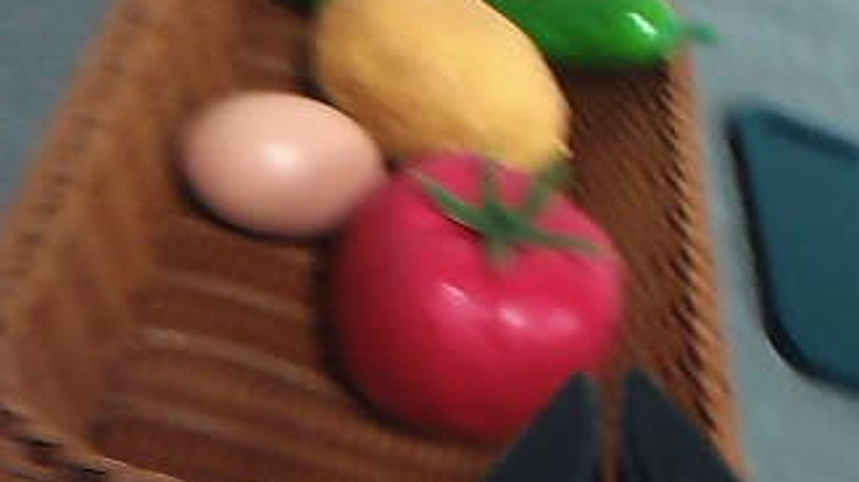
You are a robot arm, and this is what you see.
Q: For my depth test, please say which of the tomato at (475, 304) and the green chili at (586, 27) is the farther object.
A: The green chili
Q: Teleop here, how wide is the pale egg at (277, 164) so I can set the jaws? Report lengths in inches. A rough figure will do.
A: 2 inches
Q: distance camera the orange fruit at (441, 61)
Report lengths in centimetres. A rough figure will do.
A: 39 centimetres
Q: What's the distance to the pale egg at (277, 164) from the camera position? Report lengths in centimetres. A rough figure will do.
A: 35 centimetres
